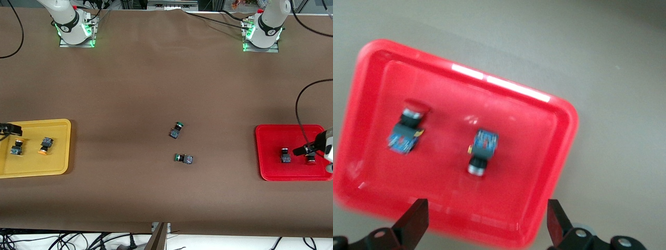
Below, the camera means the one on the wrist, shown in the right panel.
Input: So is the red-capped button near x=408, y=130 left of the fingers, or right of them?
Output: Left.
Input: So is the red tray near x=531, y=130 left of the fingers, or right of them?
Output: Right.
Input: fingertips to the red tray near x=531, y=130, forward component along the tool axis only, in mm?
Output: ~172mm.
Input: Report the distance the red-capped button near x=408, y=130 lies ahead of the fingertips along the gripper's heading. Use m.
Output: ~0.131m.
